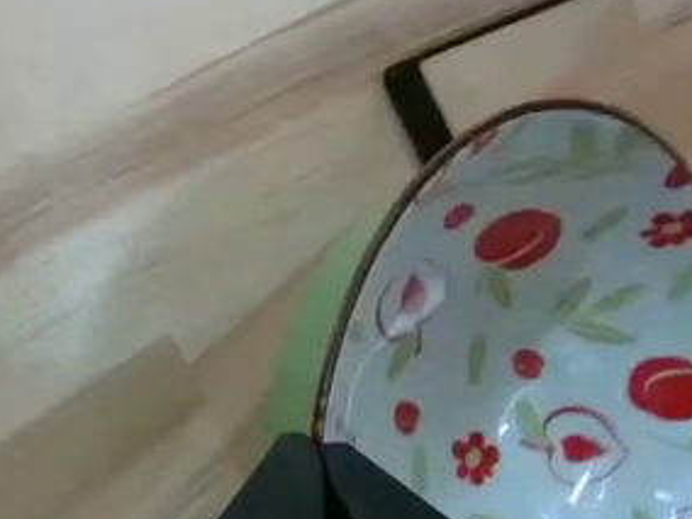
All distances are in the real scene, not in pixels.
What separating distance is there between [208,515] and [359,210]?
0.08m

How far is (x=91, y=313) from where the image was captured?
0.15 m

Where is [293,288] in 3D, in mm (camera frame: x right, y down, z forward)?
(-12, 7, 179)

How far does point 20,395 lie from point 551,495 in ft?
0.39

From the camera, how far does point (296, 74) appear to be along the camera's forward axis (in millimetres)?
182

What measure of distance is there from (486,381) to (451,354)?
1.2cm

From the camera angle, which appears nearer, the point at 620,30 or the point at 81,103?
the point at 81,103

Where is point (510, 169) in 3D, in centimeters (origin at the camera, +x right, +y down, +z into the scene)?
(3.2, -1.8, 16.5)

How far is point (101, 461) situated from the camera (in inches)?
6.08

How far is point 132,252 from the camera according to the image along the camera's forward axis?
16.0cm

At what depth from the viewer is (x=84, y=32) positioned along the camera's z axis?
0.16m

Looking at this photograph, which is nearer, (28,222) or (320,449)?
(320,449)

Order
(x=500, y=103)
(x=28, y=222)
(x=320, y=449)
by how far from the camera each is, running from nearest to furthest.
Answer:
(x=320, y=449)
(x=28, y=222)
(x=500, y=103)

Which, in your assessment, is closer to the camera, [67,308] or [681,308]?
[67,308]

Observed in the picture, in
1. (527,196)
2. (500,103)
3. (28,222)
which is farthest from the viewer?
(500,103)

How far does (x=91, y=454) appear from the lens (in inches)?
6.05

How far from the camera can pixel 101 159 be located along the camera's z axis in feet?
0.52

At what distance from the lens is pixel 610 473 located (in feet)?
0.61

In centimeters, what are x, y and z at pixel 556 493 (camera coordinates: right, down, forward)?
(4.8, 5.4, 18.4)

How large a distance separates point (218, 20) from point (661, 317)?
0.12 meters

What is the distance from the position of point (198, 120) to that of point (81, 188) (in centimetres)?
3.0

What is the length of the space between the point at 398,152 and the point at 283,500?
0.410 ft

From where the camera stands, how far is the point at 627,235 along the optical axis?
182 millimetres
